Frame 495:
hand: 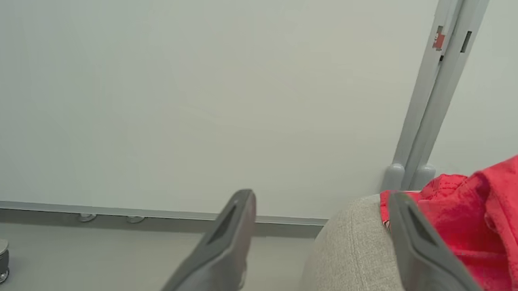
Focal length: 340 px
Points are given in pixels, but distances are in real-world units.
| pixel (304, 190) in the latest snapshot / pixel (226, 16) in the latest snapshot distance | 0.365 m |
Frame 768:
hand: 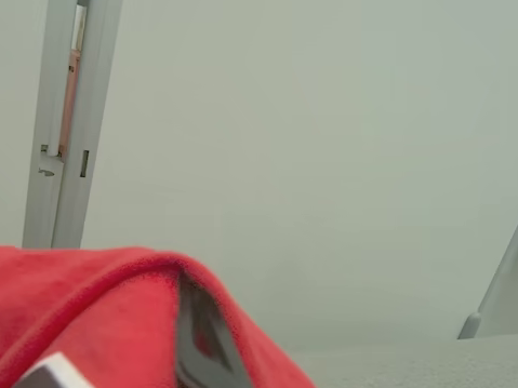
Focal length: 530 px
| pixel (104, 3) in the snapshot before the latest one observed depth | 0.556 m |
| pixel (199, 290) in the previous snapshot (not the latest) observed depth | 0.074 m |
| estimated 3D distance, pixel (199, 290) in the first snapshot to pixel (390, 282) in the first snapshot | 0.252 m |
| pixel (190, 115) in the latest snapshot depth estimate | 0.725 m |
